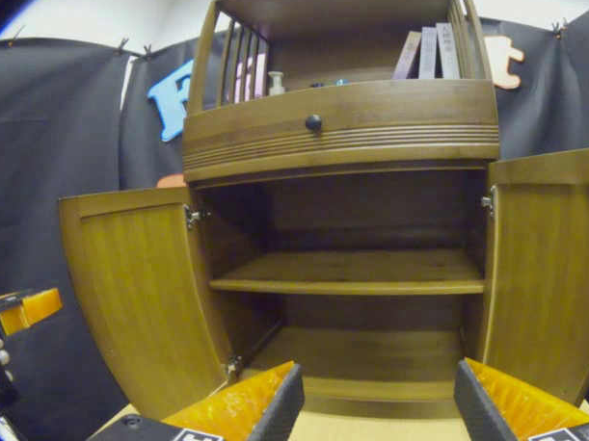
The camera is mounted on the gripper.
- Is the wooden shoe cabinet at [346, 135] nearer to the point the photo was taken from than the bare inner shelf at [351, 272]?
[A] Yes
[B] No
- [A] Yes
